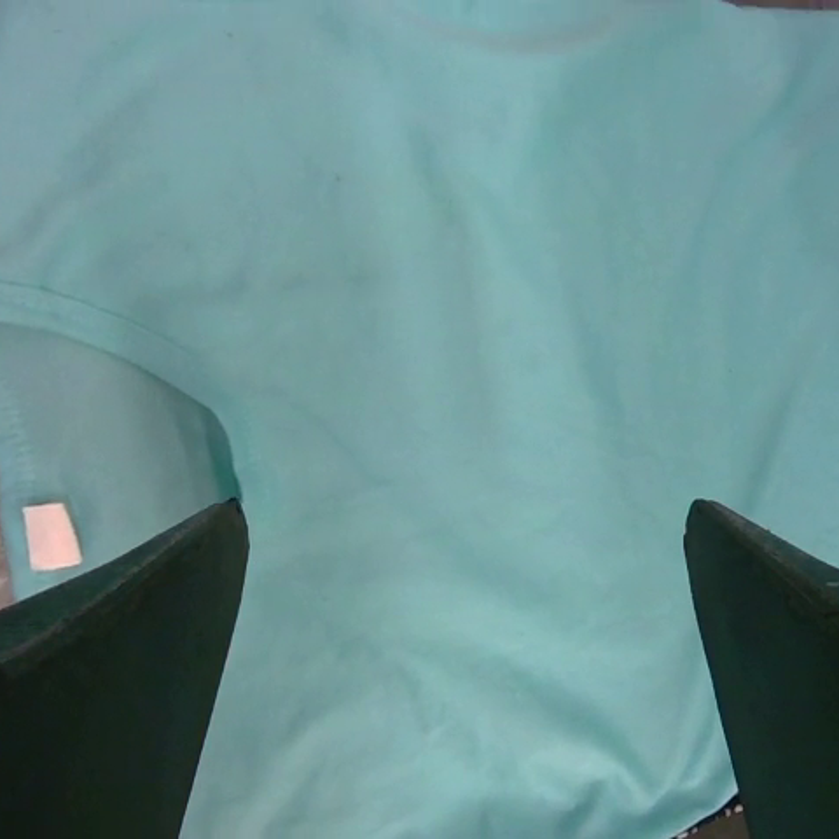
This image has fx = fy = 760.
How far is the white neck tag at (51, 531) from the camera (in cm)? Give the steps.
Actual size ≈ 2.4 cm
Edge pixels: (47, 504), (57, 568)
Size in the image = √((57 - 47)² + (568 - 504)²) = 65 px
Depth = focal length · actual size / size in the image = 760 · 2.4 / 65 = 28.1 cm
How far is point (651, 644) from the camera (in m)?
0.393
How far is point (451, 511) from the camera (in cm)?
35.2
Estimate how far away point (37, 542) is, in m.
0.280
